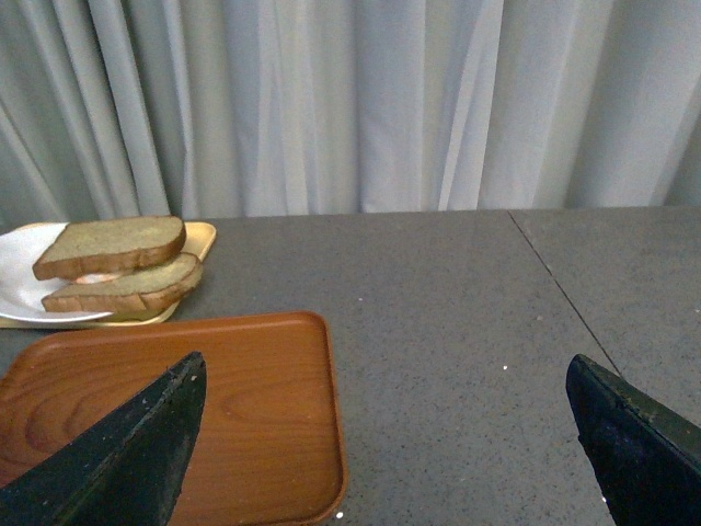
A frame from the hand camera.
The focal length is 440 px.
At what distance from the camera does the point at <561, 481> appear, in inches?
12.8
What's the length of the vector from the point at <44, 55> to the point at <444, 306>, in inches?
22.8
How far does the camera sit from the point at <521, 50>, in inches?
21.8
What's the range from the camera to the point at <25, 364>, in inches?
16.9
